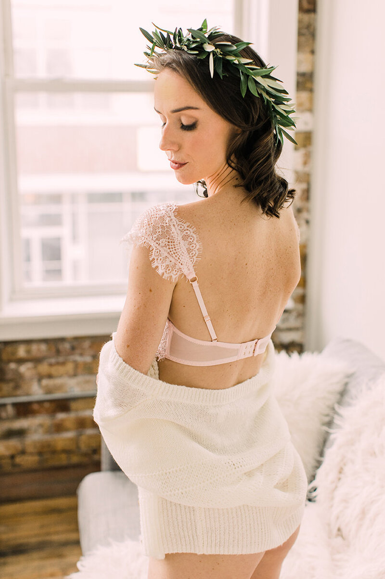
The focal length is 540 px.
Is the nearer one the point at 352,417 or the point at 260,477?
the point at 260,477

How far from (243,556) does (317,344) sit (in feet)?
5.66

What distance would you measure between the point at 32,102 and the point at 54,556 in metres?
2.01

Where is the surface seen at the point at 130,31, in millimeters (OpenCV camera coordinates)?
(-291, -1213, 2533)

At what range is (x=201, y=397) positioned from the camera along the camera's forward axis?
3.53ft

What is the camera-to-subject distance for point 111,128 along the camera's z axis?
8.64ft

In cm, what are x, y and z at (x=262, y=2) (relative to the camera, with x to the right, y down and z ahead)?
(31, -128, 241)

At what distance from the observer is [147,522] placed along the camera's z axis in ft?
3.49

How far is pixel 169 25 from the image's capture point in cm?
257

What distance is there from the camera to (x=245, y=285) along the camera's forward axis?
3.39 feet

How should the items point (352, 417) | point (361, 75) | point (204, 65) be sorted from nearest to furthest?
point (204, 65) → point (352, 417) → point (361, 75)

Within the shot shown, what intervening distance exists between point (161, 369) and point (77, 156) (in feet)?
5.88

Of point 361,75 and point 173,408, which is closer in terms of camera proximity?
point 173,408

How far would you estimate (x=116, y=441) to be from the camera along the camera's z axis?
110 cm

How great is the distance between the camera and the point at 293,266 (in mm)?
1169

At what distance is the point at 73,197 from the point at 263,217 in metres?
1.77

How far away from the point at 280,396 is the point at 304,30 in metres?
1.66

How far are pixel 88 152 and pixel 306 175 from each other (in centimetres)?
107

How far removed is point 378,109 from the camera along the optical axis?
1.99 metres

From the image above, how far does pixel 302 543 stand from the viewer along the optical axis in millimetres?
1564

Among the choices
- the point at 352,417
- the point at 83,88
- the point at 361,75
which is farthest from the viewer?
the point at 83,88

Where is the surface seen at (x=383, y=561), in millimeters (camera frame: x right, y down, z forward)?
(450, 639, 1267)

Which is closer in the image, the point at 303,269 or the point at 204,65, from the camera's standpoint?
the point at 204,65
